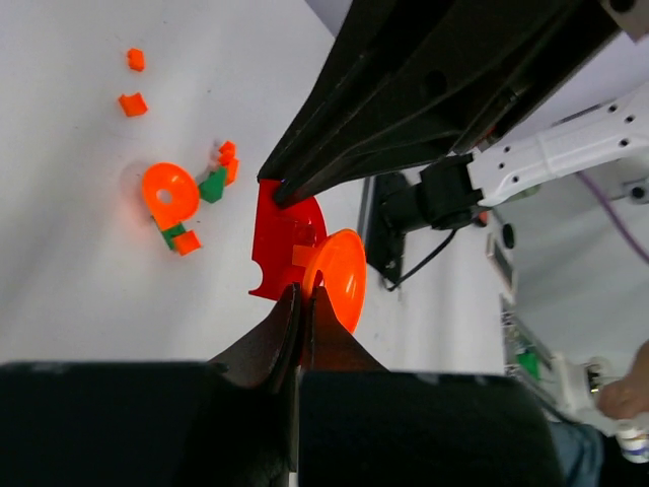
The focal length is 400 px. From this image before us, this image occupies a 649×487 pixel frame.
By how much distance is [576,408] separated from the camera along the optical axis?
946 mm

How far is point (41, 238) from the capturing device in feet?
0.835

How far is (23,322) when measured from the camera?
0.237 meters

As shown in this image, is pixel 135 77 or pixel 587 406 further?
pixel 587 406

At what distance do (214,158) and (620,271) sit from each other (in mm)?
1384

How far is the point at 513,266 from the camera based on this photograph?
1032 mm

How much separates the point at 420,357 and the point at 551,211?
0.752 meters

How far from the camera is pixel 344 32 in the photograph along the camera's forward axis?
4.95 inches

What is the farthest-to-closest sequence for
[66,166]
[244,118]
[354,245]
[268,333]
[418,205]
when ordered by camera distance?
[418,205] > [244,118] > [66,166] > [354,245] > [268,333]

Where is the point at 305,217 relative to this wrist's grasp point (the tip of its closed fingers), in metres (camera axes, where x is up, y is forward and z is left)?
(0.029, 0.015, 0.001)

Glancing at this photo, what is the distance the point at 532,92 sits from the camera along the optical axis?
135 mm

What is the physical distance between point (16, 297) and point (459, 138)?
26.4 centimetres

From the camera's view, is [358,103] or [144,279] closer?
[358,103]

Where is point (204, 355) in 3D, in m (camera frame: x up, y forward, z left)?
(-0.089, 0.321, 0.096)

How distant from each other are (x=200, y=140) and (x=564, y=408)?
40.67 inches

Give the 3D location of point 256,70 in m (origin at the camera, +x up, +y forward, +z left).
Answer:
(0.202, 0.454, 0.077)

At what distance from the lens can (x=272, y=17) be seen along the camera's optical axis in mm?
503

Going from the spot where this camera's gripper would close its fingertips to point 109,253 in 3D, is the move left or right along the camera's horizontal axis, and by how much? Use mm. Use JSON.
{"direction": "left", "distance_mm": 149}

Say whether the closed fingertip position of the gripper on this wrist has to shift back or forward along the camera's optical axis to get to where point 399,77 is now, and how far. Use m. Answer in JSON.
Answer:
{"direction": "back", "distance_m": 0.030}

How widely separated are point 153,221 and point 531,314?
1634mm

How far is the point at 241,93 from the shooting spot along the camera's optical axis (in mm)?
428

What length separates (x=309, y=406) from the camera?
0.104 feet

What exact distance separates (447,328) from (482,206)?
27.3 centimetres

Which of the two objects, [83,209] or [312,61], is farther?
[312,61]

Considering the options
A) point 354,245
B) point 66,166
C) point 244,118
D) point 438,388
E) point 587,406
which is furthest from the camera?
point 587,406

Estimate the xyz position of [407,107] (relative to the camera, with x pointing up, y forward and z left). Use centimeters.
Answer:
(4.3, 12.1, -2.6)

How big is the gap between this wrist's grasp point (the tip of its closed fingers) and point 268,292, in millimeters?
22
